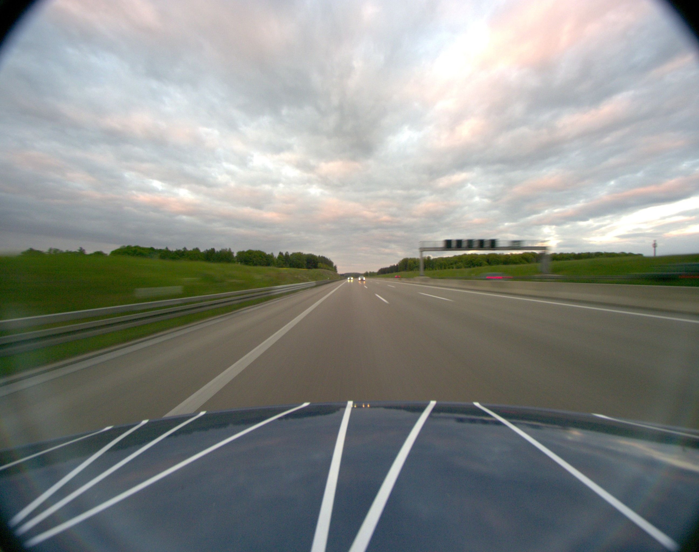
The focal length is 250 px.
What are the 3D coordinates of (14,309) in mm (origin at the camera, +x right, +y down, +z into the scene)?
(-9930, 908, 7241)

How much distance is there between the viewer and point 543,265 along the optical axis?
1598 inches

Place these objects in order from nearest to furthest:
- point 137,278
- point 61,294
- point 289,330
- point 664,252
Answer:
point 289,330, point 61,294, point 137,278, point 664,252

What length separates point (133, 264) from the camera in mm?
14120

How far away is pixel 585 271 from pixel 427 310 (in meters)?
38.1

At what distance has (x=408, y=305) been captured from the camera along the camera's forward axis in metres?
12.8

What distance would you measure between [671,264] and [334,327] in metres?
39.5

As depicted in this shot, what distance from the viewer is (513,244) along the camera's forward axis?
1558 inches

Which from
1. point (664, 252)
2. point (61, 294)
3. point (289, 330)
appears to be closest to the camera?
point (289, 330)

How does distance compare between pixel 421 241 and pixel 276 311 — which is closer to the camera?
pixel 276 311

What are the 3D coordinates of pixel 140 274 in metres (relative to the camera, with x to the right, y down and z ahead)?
(-10.82, -0.22, 12.61)

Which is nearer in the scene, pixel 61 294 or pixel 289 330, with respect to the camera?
pixel 289 330

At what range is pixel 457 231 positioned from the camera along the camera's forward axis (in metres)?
39.7

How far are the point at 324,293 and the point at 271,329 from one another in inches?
633

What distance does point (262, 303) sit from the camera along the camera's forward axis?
15.2 metres

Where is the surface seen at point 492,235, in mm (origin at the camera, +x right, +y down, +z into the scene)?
(22561, -6789, 38978)

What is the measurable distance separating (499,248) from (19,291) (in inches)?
1865

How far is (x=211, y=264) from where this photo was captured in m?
23.6

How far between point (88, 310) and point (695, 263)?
46.5 meters

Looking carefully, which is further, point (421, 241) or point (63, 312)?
point (421, 241)

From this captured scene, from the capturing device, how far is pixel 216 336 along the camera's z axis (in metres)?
7.20

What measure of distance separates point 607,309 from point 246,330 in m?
13.5

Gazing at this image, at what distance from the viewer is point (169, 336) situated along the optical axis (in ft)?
23.5
